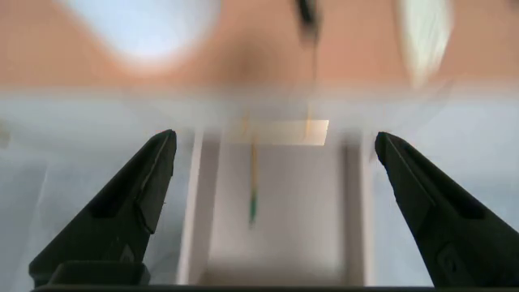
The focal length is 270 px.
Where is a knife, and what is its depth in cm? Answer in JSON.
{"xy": [426, 32], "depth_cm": 27.3}
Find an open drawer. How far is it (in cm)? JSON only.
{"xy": [279, 202], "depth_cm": 64.5}
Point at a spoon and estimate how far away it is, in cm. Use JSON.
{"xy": [306, 16], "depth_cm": 29.6}
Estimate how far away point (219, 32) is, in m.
0.310
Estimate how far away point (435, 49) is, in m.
0.269
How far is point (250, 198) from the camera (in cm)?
65.4
